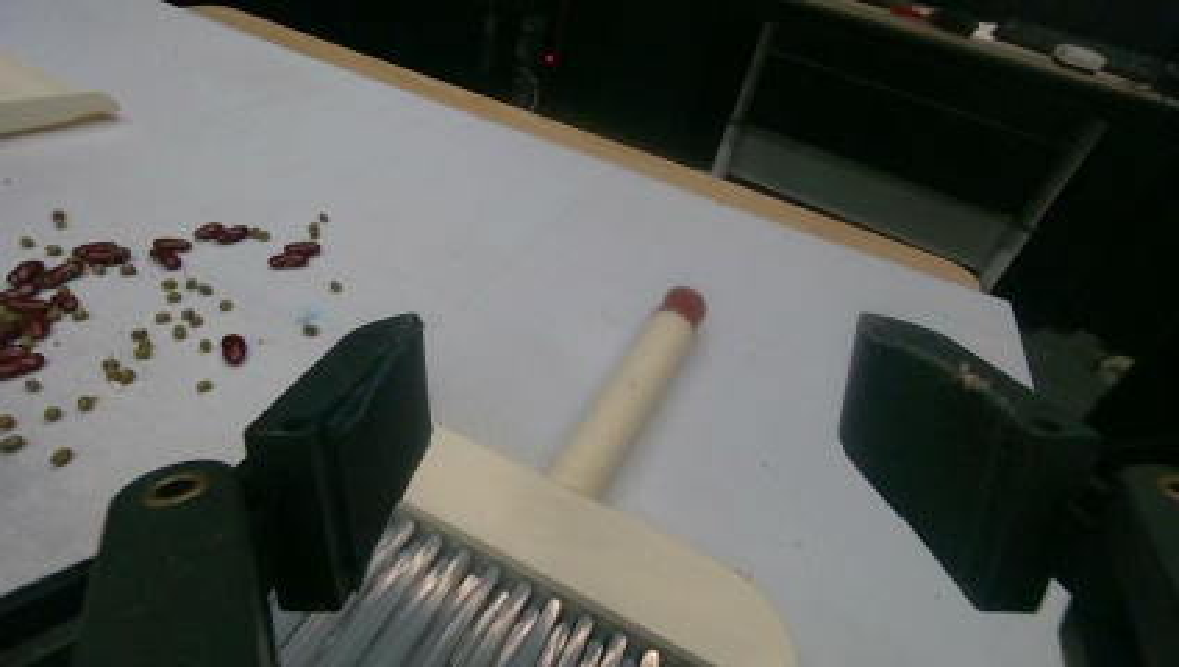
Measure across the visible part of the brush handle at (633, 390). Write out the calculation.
Physical size ≈ 2.1 cm
Opposite edges: (613, 378), (655, 404)
Size in pixels = √((655 - 613)² + (404 - 378)²) = 49 px
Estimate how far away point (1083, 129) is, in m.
1.35
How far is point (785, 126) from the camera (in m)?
1.59
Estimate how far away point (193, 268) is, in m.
0.27
